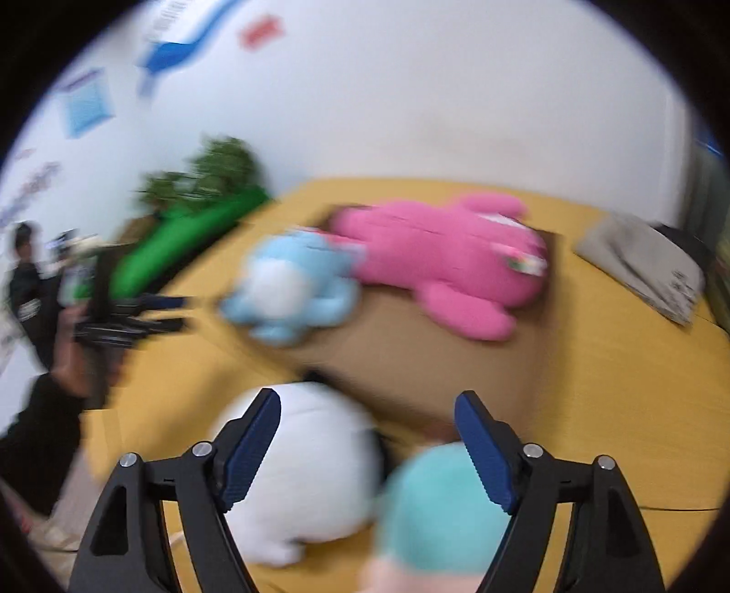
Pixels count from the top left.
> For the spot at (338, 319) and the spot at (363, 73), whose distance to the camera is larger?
The spot at (363, 73).
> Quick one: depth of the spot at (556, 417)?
255 millimetres.
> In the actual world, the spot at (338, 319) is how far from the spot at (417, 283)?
125 millimetres.
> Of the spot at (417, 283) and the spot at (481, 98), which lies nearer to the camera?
The spot at (417, 283).
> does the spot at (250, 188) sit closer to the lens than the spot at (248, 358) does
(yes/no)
No.
